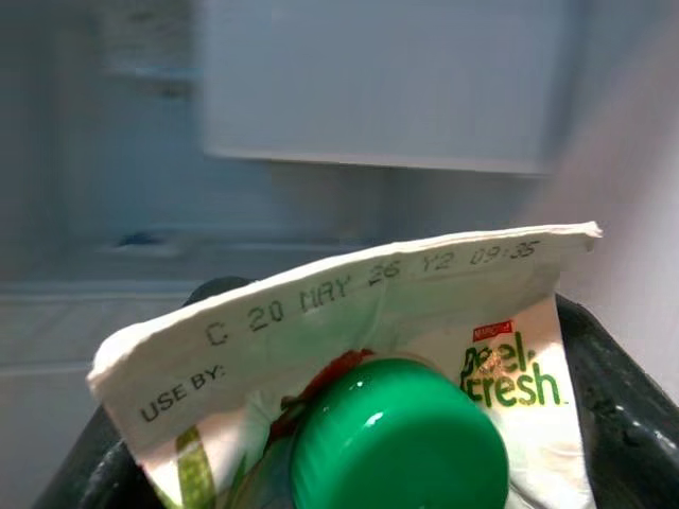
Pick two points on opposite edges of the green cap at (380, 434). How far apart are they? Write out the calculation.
Physical span ≈ 2.9 cm
Edge pixels: (296, 434), (499, 434)
Span in pixels = 499 - 296 = 203 px
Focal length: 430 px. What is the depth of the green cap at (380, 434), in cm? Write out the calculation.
Distance = focal length * physical span / span in pixels = 430 * 2.9 / 203 = 6.1 cm
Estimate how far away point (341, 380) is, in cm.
6.3
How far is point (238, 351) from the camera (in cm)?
5.6
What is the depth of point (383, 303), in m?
0.062
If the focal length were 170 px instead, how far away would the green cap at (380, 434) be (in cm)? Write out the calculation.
Distance = focal length * physical span / span in pixels = 170 * 2.9 / 203 = 2.4 cm
